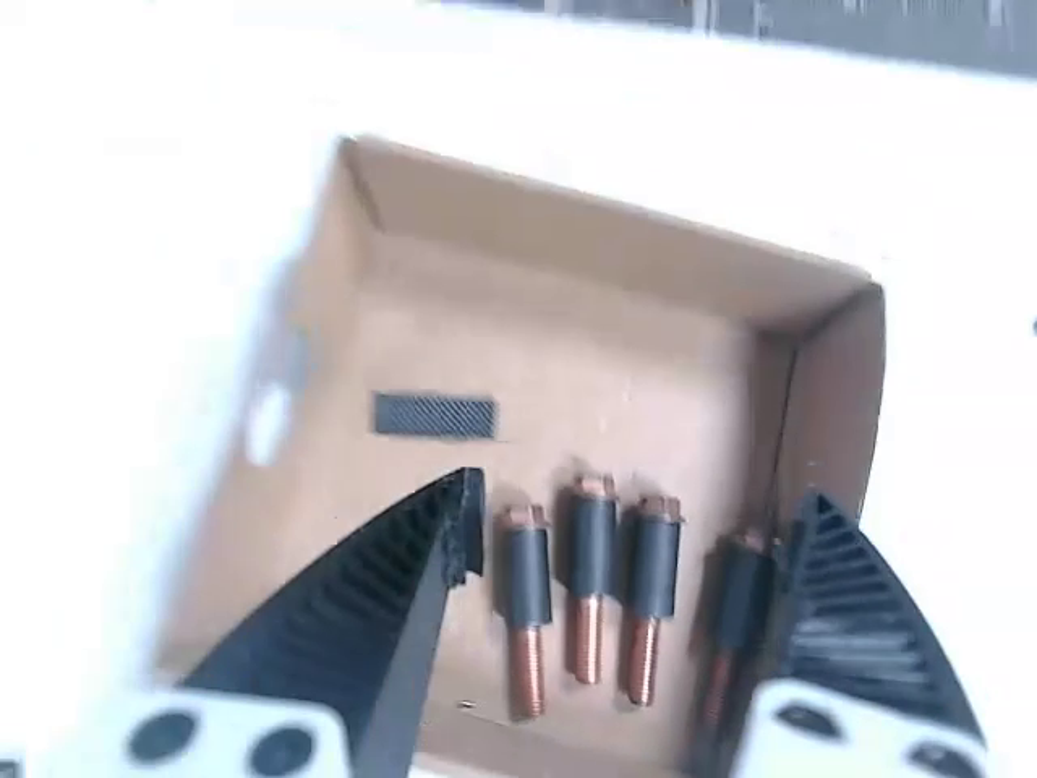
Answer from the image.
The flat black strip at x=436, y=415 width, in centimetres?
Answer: roughly 1.8 centimetres
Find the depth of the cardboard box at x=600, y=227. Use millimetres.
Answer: That's 268 millimetres.
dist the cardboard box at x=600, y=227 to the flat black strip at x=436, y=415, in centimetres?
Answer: Roughly 9.9 centimetres in a straight line.
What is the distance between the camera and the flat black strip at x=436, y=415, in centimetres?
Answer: It's roughly 29.5 centimetres from the lens.
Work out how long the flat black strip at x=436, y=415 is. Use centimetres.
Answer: close to 5.2 centimetres
